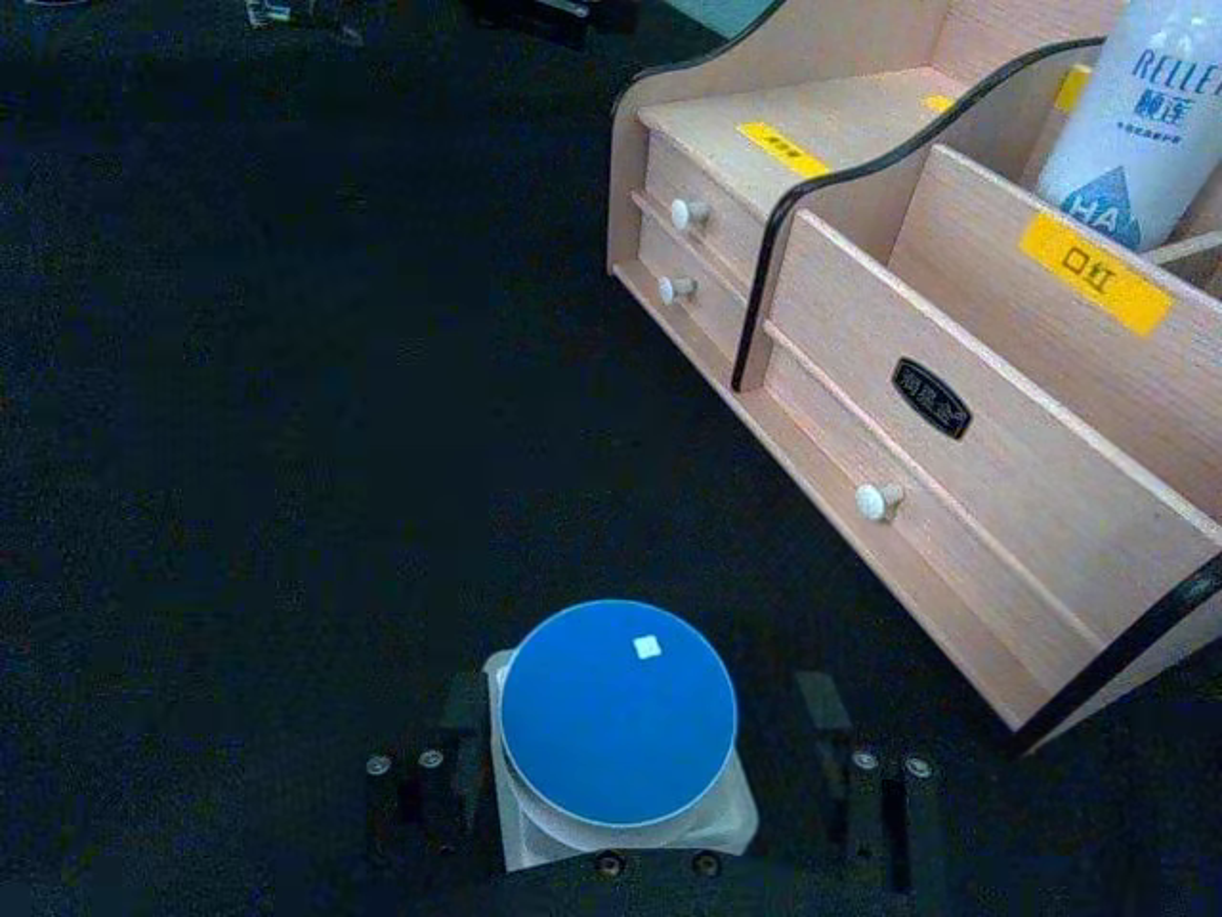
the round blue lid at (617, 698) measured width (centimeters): 5
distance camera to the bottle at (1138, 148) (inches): 9
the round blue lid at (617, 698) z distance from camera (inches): 7
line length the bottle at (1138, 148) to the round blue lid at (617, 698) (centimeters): 22
